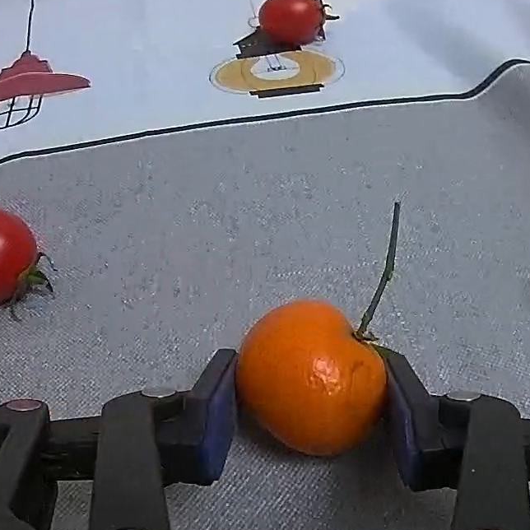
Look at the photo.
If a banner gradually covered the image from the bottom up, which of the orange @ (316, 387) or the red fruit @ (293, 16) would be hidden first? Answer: the orange
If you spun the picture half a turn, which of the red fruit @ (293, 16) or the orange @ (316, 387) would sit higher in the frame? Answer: the orange
